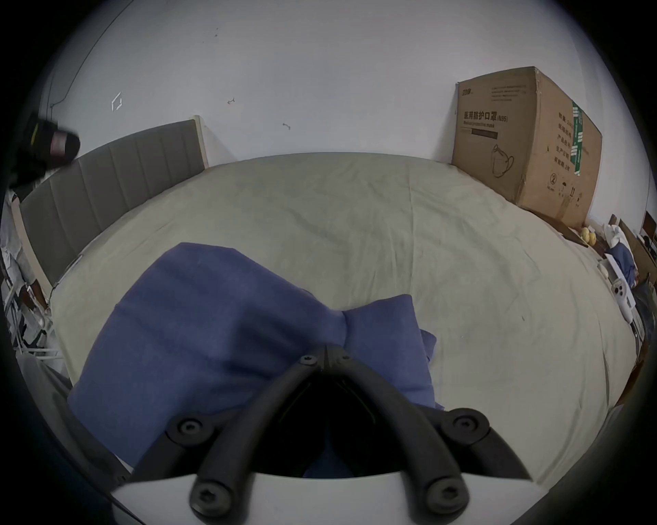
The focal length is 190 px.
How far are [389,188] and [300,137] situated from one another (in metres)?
0.787

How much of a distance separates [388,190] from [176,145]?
113.7 cm

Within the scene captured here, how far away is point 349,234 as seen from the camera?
249mm

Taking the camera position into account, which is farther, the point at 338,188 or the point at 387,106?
the point at 387,106

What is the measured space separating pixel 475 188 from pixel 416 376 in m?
0.630

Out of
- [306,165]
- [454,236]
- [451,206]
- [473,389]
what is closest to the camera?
[473,389]

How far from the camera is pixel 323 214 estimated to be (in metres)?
0.298

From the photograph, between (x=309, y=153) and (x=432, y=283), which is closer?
(x=432, y=283)

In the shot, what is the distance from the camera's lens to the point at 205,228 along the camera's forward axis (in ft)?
0.948

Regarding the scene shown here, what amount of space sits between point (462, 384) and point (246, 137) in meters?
1.308

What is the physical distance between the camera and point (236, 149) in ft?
3.203

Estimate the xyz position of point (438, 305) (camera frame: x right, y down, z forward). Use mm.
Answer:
(99, 38, 156)

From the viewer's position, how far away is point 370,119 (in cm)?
81.4

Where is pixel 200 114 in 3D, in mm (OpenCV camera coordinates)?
(-816, -948, 813)

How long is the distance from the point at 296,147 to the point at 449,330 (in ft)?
3.647

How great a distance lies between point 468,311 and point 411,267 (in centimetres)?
7.6

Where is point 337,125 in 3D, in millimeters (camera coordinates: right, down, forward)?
(47, -721, 855)

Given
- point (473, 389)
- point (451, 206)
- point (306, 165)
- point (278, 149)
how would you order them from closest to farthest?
point (473, 389) < point (451, 206) < point (306, 165) < point (278, 149)

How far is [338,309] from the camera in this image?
160 millimetres

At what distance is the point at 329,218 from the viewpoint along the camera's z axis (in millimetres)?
284

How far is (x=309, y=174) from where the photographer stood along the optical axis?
0.511 m

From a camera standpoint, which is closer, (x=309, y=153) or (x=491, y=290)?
(x=491, y=290)

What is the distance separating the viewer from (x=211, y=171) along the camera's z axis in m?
0.831
